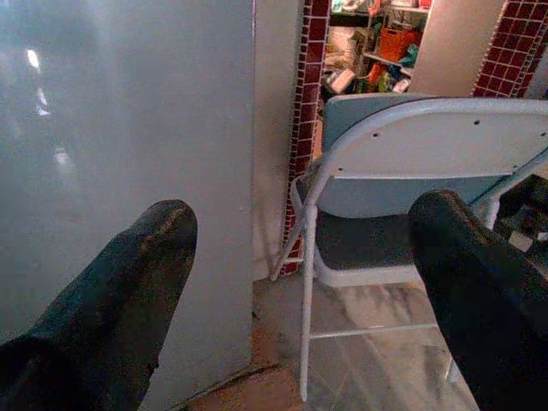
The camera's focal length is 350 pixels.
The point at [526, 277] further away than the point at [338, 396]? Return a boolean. False
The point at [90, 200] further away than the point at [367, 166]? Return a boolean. False
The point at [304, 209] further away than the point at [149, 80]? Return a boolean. True
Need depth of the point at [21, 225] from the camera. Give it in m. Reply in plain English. Measured from the camera, the point at [21, 225] is 0.315 m away.
